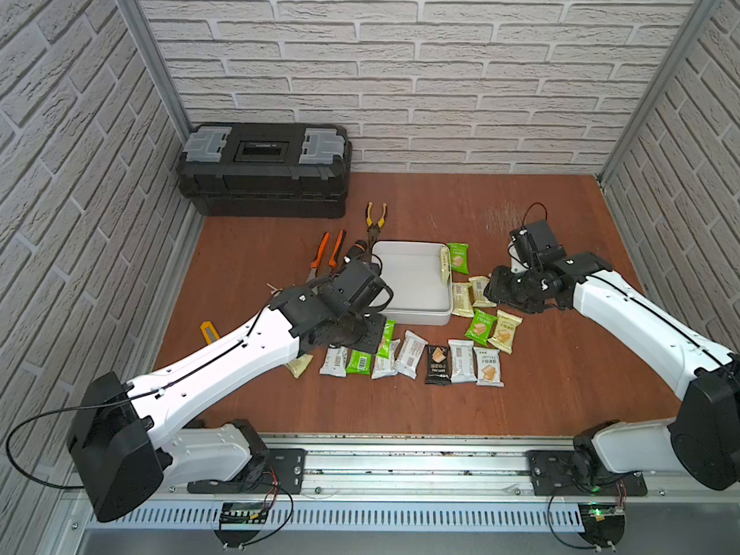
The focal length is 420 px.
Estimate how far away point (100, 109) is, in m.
0.803
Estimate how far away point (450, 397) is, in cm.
84.8
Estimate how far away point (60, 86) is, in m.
0.706
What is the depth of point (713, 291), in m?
0.860
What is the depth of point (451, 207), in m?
1.160
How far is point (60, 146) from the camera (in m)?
0.701
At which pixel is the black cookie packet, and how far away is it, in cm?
(438, 358), 87.3 cm
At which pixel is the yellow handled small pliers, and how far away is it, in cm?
(373, 232), 109.4 cm
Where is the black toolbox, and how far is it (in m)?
(277, 170), 1.003 m
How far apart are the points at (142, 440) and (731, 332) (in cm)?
99.4
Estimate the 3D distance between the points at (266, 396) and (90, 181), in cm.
53.0
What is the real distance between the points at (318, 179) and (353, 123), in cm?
22.6
